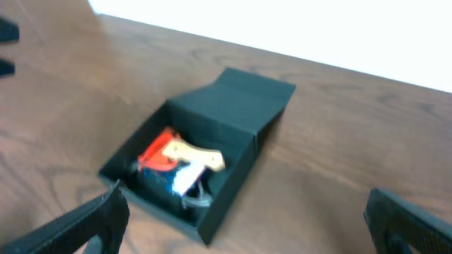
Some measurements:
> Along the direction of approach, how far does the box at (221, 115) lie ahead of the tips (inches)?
approximately 14 in
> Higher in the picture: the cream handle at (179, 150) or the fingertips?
the cream handle at (179, 150)
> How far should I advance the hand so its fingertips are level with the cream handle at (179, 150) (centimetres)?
approximately 31 cm
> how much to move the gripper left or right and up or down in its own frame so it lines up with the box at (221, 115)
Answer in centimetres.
left by 5 cm / down by 12 cm
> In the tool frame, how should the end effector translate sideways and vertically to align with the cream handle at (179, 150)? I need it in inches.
left by 5 in / down by 6 in
